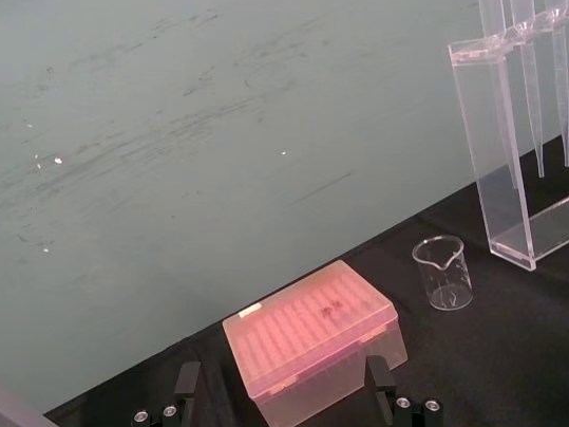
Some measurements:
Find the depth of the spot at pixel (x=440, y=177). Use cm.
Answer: It's 77.7 centimetres away.
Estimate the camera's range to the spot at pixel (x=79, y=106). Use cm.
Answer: I'd say 54.5 centimetres.
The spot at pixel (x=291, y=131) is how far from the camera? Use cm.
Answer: Its depth is about 65.6 centimetres.
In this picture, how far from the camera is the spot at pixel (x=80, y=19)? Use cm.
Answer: About 52.0 centimetres from the camera.
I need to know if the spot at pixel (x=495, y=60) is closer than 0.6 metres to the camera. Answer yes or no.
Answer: yes
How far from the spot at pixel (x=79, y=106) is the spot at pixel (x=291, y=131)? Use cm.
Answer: Estimated: 30.4 centimetres.
